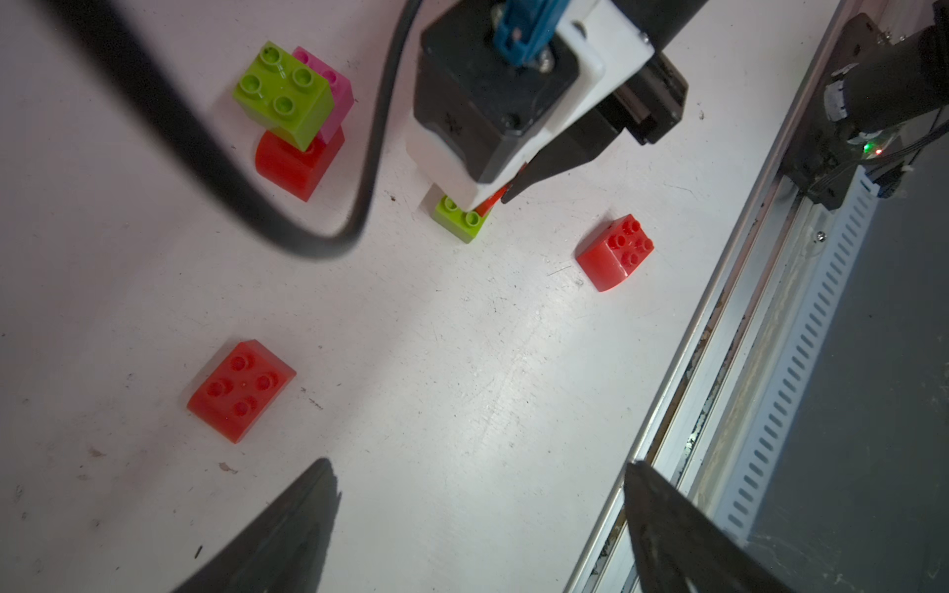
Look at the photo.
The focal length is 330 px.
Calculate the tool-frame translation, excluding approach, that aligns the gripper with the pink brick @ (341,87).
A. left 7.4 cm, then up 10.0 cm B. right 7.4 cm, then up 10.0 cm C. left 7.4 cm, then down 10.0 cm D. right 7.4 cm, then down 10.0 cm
A.
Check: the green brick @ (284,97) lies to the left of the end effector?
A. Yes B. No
A.
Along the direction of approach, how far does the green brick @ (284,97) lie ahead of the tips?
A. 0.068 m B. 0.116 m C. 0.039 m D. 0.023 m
B.
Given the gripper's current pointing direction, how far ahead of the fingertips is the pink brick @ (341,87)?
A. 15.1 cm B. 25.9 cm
A.
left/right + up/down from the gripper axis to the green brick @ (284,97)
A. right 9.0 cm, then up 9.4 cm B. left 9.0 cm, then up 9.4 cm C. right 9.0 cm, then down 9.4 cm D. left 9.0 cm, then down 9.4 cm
B.
